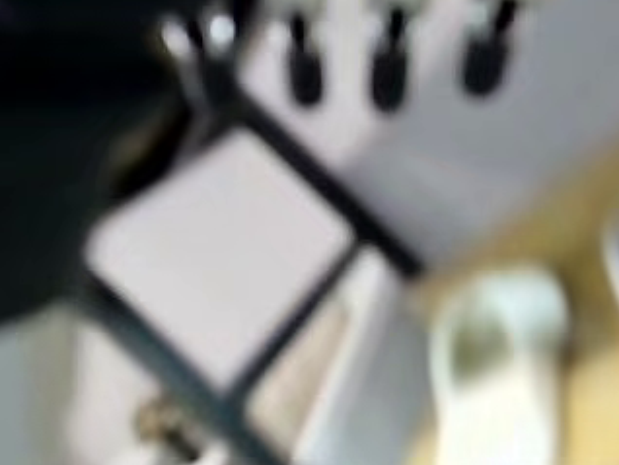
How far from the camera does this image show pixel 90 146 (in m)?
0.105

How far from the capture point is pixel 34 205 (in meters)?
0.113

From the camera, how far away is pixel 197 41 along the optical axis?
13.1 cm

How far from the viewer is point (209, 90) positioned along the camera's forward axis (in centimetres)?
15.5

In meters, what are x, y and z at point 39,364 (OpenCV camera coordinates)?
(-0.063, 0.031, 0.154)

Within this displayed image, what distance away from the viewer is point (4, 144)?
97mm

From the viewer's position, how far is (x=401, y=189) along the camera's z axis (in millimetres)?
829

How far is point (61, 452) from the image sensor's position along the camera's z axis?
0.183 metres

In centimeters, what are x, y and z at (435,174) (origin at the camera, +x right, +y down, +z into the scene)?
(16.6, -7.7, 79.7)

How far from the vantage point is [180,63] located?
134mm

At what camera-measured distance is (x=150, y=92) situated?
0.106 meters
